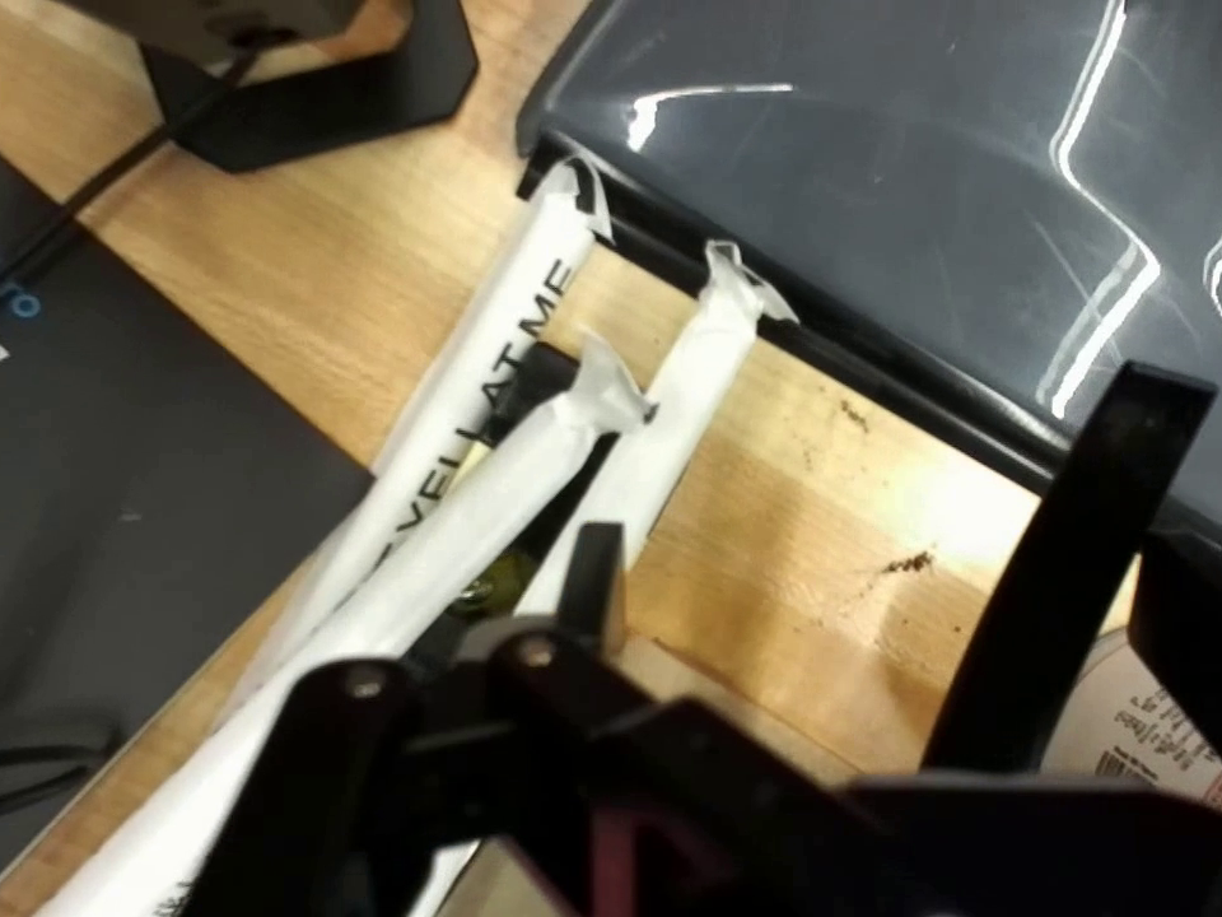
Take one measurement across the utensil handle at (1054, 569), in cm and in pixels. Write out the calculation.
Real span ≈ 1.7 cm
Edge pixels: (1014, 550), (1114, 599)
Span in the image = √((1114 − 1014)² + (599 − 550)²) = 111 px
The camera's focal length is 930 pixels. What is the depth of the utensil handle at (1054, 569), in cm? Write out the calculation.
Distance from the camera = focal length × real span ÷ span in the image = 930 × 1.7 ÷ 111 = 14.2 cm
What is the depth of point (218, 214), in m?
0.198
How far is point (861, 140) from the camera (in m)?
0.211
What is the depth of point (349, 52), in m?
0.196
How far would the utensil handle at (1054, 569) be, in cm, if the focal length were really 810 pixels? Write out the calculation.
Distance from the camera = focal length × real span ÷ span in the image = 810 × 1.7 ÷ 111 = 12.4 cm
